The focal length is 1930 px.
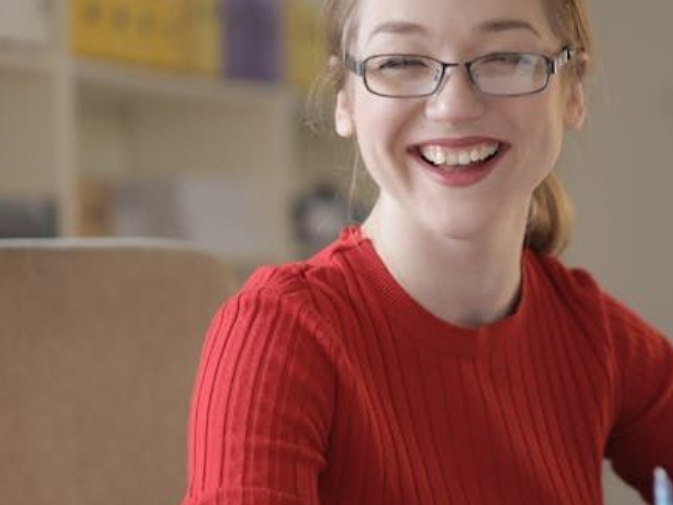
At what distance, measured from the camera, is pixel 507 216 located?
150 centimetres

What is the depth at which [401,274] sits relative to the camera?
1.50 metres

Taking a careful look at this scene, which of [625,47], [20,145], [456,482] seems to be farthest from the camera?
[625,47]

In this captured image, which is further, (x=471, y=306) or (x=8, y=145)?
(x=8, y=145)

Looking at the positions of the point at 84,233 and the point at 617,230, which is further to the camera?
the point at 617,230

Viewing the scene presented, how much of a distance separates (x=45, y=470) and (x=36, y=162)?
4.50 feet

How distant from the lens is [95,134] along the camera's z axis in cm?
356

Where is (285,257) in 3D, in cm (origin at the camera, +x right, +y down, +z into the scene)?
(-9, 1, 361)

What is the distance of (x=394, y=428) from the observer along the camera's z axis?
142 cm

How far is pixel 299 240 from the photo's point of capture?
3.72m

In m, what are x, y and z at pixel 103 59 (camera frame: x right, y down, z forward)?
(-0.37, -0.31, 3.11)

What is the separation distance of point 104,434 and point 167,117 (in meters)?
1.97

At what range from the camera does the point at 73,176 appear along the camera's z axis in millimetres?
3008

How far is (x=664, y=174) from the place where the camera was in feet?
15.2

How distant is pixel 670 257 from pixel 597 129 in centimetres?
36

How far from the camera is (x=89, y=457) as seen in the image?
1686mm

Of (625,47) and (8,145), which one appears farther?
(625,47)

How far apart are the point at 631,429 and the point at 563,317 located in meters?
0.17

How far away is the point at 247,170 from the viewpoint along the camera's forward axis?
3.60 metres

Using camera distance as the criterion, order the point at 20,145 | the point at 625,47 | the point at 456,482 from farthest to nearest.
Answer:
the point at 625,47
the point at 20,145
the point at 456,482

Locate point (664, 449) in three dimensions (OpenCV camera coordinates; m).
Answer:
(0.30, 0.18, 1.74)

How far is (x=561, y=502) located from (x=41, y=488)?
447 millimetres

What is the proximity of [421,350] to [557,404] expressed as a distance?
16 cm
